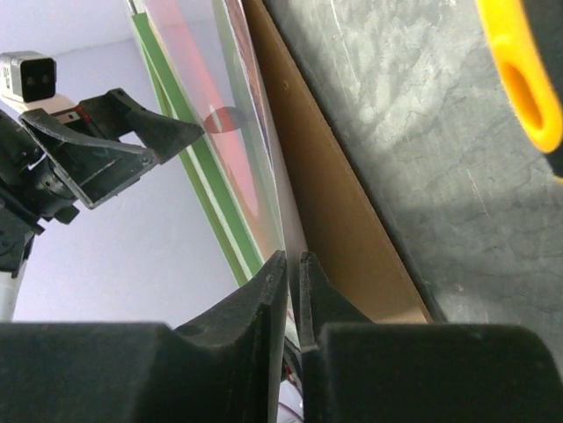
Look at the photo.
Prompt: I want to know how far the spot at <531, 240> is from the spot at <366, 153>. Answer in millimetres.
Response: 65 millimetres

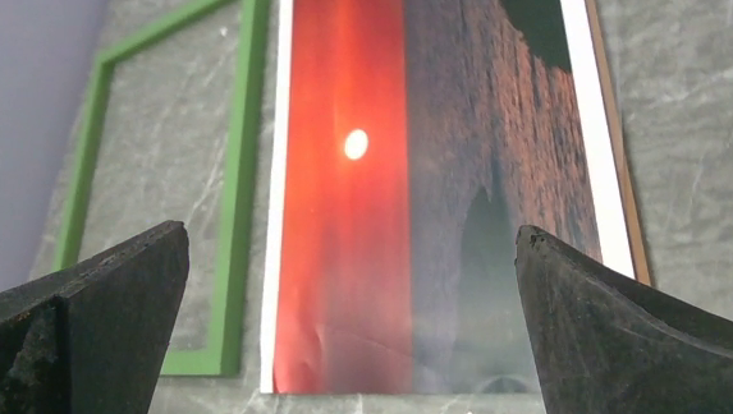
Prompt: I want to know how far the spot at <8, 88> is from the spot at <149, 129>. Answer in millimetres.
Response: 265 millimetres

